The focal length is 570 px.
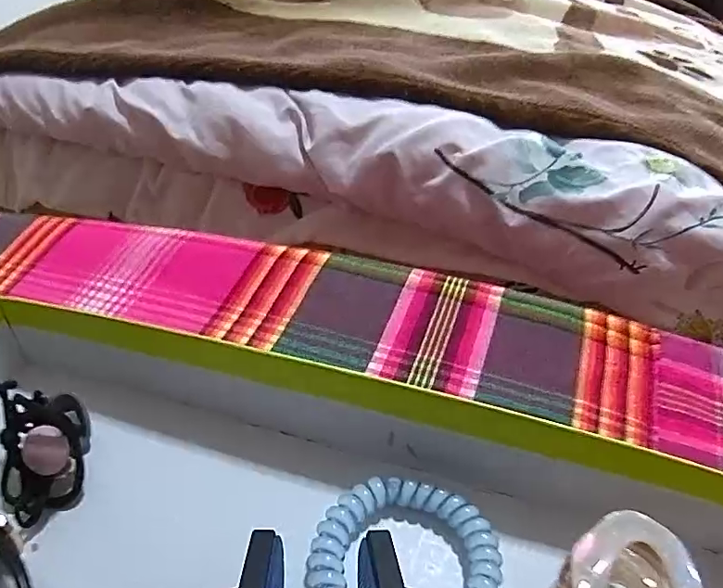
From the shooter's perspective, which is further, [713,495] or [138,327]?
[138,327]

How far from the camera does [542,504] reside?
0.502ft

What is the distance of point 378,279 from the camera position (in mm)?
243

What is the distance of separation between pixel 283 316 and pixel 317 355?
2.6cm

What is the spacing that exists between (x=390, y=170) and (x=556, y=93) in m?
0.234

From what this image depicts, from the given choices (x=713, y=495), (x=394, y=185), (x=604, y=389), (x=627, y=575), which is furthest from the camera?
(x=394, y=185)

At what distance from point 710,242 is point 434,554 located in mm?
392

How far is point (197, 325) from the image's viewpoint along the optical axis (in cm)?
22.4

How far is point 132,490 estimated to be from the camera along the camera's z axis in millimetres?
162

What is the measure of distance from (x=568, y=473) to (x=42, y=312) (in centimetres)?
18.4

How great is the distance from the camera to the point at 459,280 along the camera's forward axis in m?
0.243

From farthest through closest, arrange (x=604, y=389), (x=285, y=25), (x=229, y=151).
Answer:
(x=285, y=25), (x=229, y=151), (x=604, y=389)

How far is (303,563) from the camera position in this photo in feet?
0.476

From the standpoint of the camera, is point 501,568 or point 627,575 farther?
point 501,568

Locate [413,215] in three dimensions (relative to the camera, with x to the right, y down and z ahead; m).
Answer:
(0.045, -0.068, 0.487)

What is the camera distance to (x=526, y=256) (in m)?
0.459

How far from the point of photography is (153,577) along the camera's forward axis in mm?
140

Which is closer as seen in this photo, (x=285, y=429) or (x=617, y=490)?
(x=617, y=490)

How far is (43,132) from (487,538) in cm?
63.1

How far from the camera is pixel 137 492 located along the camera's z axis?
6.34 inches

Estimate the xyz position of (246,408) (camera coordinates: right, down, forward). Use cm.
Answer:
(-3.6, 3.6, 17.5)

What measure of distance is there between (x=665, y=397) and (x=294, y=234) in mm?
410

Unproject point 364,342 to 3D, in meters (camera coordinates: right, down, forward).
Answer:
(0.001, 0.018, 0.216)
